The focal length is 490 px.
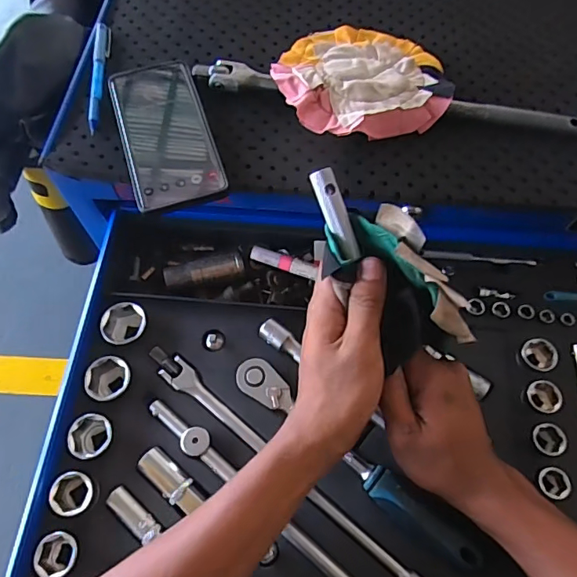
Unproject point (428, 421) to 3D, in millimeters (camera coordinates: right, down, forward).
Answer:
(96, 91, 333)

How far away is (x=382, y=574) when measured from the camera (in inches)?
14.34

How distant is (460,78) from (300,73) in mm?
158

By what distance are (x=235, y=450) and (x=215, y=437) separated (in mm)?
20

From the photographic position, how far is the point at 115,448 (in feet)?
1.313

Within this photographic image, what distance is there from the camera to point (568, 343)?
0.436 meters

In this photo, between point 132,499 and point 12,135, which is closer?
point 132,499

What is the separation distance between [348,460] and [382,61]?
364mm

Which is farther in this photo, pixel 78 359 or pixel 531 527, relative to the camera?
pixel 78 359

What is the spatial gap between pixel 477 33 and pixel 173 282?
1.276ft

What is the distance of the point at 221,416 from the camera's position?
417mm

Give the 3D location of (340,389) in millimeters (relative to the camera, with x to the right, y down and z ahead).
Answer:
(34, 66, 319)

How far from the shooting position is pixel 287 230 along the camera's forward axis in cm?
50.5

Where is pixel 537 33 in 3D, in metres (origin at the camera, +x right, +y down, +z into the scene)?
(0.247, -0.253, 0.482)

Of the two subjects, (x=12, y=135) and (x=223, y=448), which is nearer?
(x=223, y=448)

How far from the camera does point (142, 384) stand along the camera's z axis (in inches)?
16.75

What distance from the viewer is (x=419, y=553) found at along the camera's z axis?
14.57 inches

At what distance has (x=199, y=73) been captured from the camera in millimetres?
459

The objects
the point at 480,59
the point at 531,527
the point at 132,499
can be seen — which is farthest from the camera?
the point at 480,59

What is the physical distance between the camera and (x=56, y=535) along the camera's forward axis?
36.9 cm

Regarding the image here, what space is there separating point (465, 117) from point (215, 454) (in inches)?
14.16

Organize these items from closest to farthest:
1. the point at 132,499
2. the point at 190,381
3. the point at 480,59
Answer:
1. the point at 132,499
2. the point at 190,381
3. the point at 480,59

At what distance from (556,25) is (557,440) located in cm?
39.9
